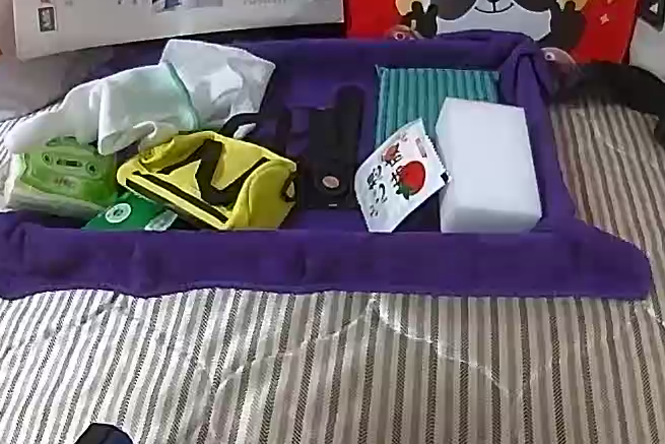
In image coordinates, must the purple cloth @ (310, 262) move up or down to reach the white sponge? up
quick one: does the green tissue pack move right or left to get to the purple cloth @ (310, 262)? right
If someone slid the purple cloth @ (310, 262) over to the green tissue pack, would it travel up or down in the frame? up
